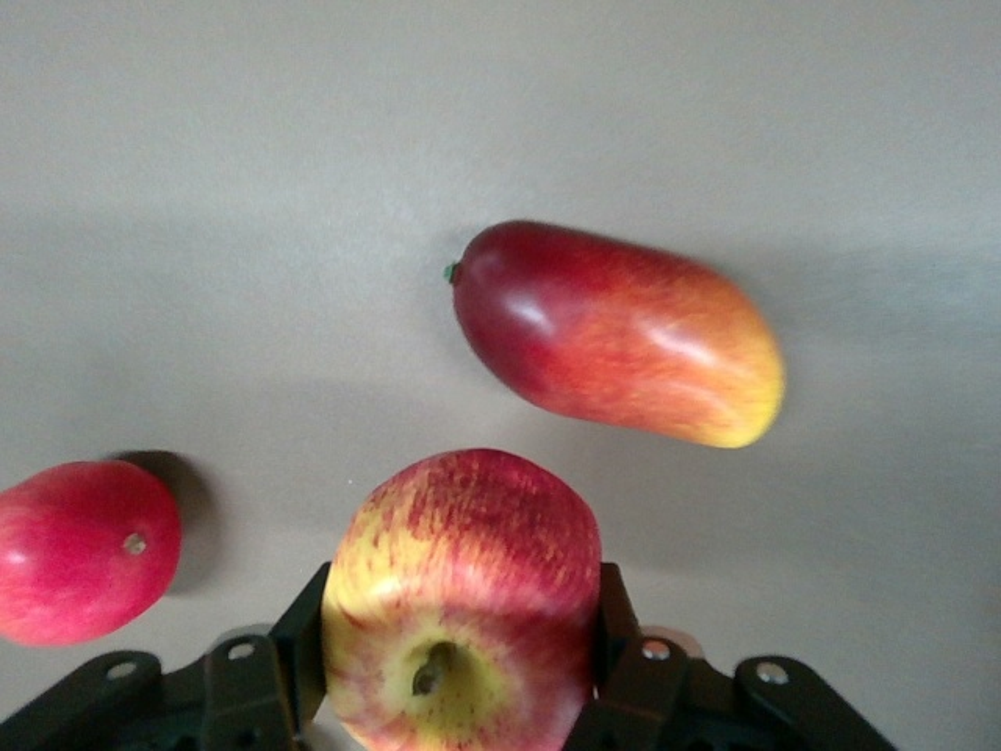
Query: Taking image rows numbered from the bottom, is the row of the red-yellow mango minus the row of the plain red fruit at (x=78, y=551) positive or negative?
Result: Positive.
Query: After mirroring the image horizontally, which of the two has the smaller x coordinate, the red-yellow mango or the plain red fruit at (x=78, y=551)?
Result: The red-yellow mango.
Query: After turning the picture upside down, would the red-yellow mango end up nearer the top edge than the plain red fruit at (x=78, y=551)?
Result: No.
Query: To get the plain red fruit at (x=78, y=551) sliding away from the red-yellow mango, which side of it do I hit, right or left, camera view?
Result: Right.
